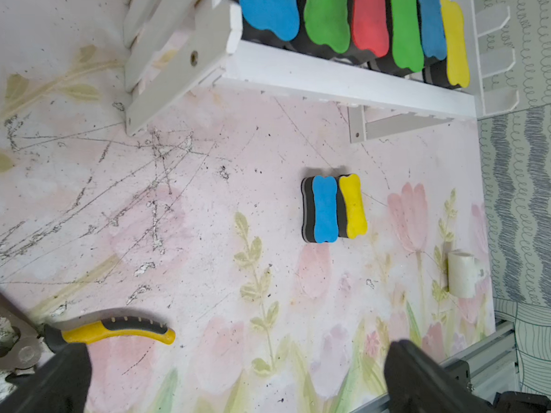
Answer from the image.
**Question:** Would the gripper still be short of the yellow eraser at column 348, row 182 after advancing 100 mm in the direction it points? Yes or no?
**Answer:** yes

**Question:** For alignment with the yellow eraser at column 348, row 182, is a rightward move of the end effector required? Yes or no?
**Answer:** yes

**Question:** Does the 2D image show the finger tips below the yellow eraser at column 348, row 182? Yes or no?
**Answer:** yes

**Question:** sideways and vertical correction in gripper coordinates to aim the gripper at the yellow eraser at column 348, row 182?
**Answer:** right 132 mm; down 82 mm

